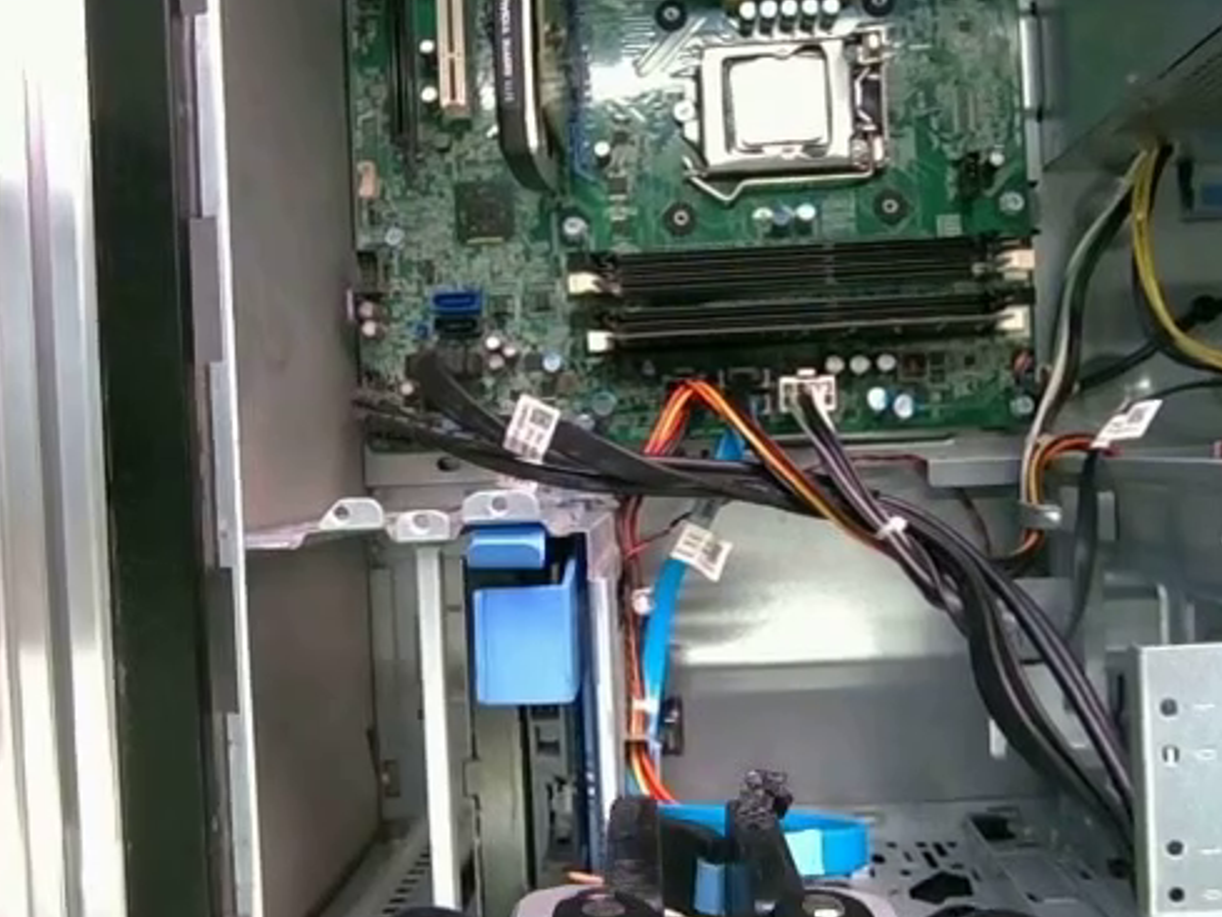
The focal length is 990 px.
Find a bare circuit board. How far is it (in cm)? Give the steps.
Location: (688, 91)
Opposite edges: (353, 141), (1023, 141)
Apparent span = 1023 - 353 = 670 px
True span ~ 24.4 cm
Distance = focal length * true span / apparent span = 990 * 24.4 / 670 = 36.1 cm
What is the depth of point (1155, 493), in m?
0.27
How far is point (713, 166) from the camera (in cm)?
35.4
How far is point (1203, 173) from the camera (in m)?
0.36
